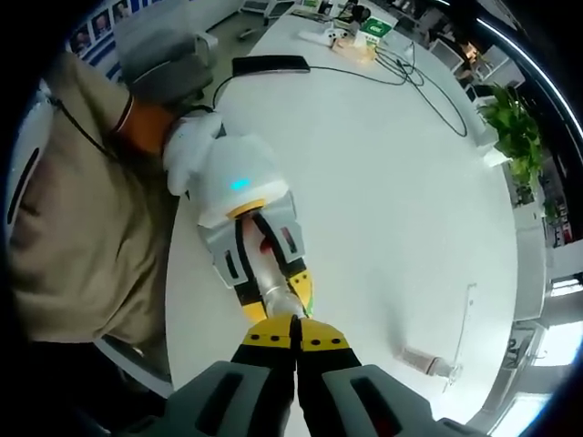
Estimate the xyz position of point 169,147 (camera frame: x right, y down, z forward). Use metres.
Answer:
(-0.086, -0.051, 0.099)

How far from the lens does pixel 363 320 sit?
23.4 cm

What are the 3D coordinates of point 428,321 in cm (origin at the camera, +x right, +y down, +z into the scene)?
(23.1, 17.5, 25.7)

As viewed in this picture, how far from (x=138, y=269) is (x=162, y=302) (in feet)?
0.191

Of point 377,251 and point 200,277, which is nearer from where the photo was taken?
point 200,277

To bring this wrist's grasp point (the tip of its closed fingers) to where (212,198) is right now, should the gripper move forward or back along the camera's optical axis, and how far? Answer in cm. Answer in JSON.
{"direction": "back", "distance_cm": 2.6}

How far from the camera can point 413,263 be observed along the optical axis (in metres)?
0.271

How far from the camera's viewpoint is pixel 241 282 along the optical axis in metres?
0.165

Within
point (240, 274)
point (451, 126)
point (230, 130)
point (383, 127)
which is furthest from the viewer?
point (451, 126)

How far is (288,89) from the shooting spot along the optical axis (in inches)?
11.51

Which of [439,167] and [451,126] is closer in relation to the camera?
[439,167]

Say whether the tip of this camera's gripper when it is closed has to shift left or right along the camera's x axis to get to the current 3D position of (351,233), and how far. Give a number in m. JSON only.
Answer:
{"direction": "right", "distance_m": 0.058}

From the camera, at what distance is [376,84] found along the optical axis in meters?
0.367

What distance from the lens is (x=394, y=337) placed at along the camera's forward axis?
0.238 meters

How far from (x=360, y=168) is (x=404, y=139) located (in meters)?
0.161

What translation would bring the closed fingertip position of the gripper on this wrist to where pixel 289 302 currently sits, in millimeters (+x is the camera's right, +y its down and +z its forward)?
(-21, 15, 36)

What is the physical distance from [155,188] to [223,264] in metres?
0.200

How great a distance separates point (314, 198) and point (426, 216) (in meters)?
0.218

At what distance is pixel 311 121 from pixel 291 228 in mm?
205

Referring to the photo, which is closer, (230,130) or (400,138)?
(230,130)

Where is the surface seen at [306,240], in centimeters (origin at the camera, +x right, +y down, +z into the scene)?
(0.8, 2.0, 24.0)

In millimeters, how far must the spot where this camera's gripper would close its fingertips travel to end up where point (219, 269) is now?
92

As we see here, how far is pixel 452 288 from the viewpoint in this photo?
0.285 m

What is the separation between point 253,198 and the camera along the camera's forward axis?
0.362 feet

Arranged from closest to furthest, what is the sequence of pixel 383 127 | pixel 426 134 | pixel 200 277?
pixel 200 277
pixel 383 127
pixel 426 134

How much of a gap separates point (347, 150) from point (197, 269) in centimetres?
27.5

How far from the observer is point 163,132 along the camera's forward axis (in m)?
0.210
